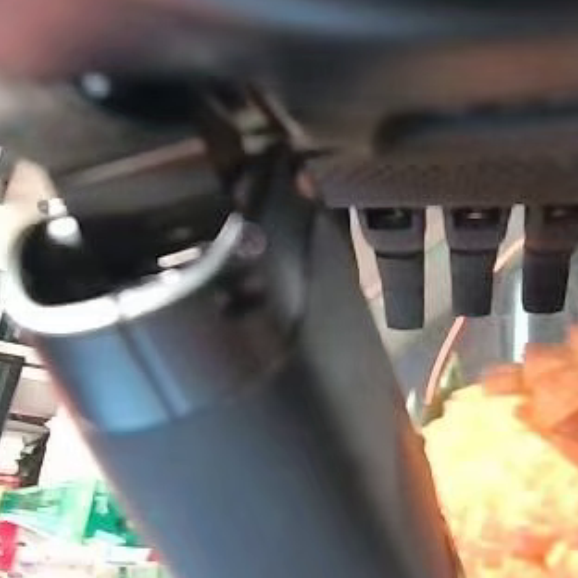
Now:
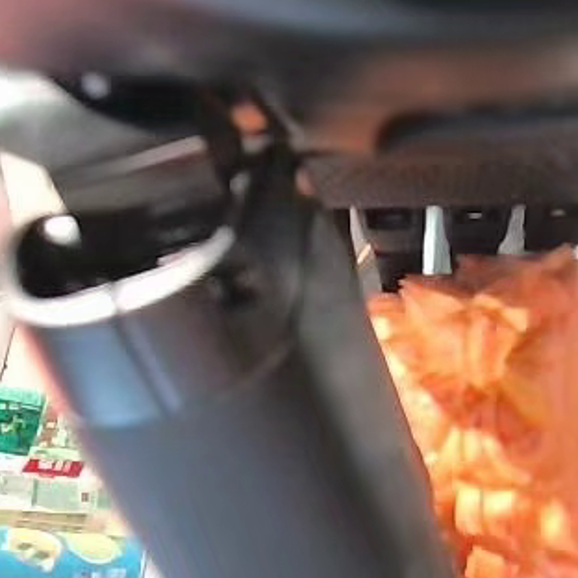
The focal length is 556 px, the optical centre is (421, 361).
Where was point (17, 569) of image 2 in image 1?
out of view
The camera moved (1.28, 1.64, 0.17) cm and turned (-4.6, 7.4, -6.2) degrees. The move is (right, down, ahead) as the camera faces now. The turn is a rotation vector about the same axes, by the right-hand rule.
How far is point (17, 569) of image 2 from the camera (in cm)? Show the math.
Match in image 1: out of view, so can't triangulate
Depth: about 37.9 cm
